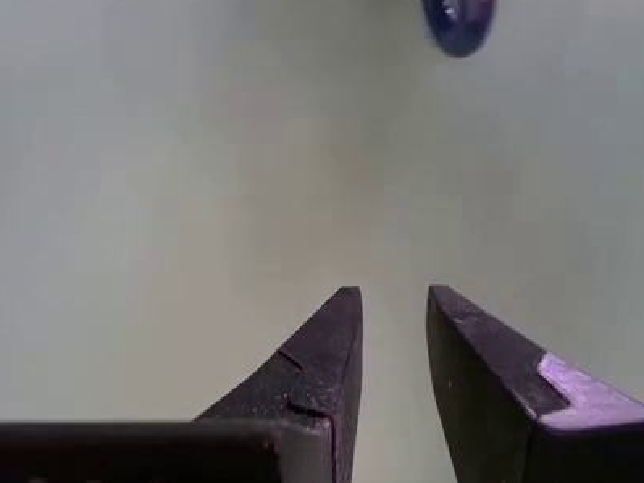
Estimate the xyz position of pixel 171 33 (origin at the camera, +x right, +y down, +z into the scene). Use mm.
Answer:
(-78, -109, 276)

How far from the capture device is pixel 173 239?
0.294m

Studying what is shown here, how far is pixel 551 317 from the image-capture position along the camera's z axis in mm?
302

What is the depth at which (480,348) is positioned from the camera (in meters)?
0.075

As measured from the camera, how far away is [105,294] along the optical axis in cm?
29.9

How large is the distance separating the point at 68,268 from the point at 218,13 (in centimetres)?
16.0

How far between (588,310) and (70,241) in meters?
0.298

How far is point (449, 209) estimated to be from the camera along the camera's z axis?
0.955 ft

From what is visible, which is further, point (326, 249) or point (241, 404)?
point (326, 249)

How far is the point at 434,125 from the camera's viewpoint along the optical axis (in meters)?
0.284

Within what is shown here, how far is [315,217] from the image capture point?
29.2 centimetres

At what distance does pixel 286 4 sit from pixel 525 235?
0.183m

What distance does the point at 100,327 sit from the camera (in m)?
0.301

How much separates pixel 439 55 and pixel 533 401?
0.251 m

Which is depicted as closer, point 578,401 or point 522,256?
point 578,401

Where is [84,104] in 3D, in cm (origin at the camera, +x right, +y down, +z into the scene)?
(-12.4, -7.2, 28.2)

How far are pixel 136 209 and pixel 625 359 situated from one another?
0.299 metres

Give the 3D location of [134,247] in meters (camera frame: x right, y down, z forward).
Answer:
(-0.102, 0.003, 0.294)

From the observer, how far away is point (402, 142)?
0.936 ft

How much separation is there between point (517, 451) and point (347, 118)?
0.240 metres

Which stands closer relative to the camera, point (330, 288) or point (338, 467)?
point (338, 467)
